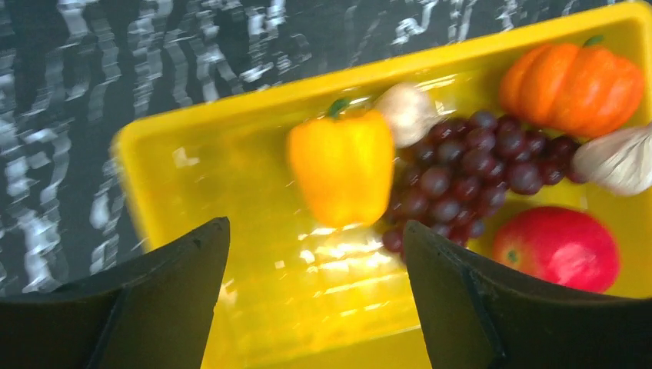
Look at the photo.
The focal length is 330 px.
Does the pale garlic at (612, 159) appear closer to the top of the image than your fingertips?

yes

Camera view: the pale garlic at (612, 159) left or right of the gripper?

right

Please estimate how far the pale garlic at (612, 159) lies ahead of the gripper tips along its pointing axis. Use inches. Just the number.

2.9

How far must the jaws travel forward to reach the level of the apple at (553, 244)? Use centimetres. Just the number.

3.6

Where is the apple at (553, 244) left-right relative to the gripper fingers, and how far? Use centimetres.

16.7 to the right

